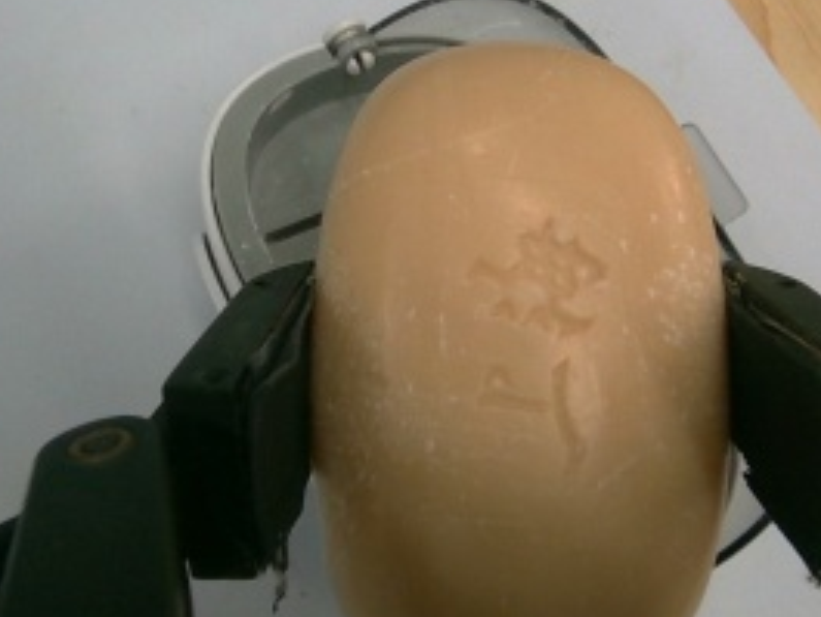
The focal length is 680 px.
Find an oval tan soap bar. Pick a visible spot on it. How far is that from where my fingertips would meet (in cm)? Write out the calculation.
Where the fingertips would meet: pixel (513, 311), depth ≈ 11.2 cm
Oval tan soap bar: pixel (518, 395), depth ≈ 7.5 cm
Forward = object depth - fingertip depth = 7.5 - 11.2 = -3.7 cm
Right of the fingertips ≈ -0.2 cm
Down from the fingertips ≈ 0.7 cm
Total distance = √(forward² + right² + down²) = √((-3.7)² + (-0.2)² + 0.7²) = 3.8 cm
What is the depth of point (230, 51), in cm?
18.4
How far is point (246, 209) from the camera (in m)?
0.120
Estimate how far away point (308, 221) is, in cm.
13.2
